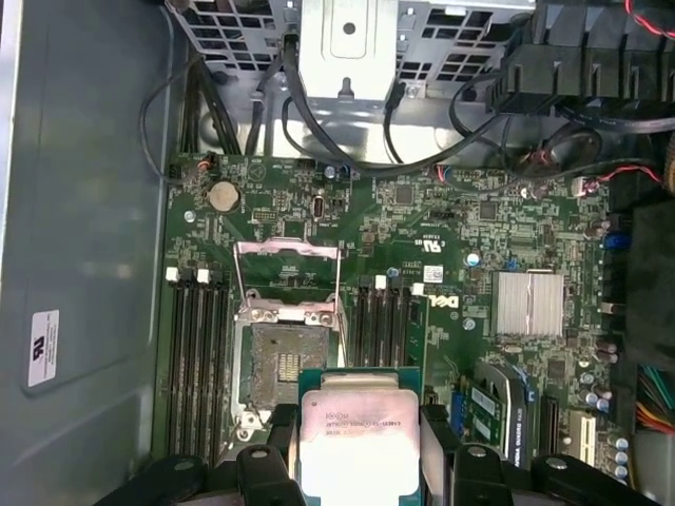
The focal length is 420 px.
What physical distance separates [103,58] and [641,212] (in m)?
0.314

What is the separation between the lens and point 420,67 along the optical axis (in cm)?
27.8

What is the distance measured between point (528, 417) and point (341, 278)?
0.154 m

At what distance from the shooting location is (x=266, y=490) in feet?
0.295

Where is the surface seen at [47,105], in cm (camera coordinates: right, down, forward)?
(-11.3, -6.0, 16.2)

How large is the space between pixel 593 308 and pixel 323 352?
0.614 feet

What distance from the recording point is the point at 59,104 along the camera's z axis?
16.9cm

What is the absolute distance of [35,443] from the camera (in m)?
0.173

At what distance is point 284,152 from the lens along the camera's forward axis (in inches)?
11.88

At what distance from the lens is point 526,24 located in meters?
0.216

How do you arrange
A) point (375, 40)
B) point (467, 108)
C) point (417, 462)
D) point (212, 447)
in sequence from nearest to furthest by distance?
point (417, 462)
point (375, 40)
point (212, 447)
point (467, 108)

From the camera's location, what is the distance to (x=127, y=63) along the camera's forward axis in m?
0.227

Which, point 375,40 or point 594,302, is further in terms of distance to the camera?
point 594,302

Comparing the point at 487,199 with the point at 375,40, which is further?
the point at 487,199

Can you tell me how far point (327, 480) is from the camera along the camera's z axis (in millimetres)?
149

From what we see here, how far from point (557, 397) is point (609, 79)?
0.657 ft

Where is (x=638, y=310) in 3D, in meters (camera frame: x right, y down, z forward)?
(0.182, 0.032, 0.248)

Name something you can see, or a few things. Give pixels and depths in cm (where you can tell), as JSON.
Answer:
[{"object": "cpu cover", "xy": [288, 247]}, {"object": "green motherboard", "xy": [444, 212], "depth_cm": 28.1}]
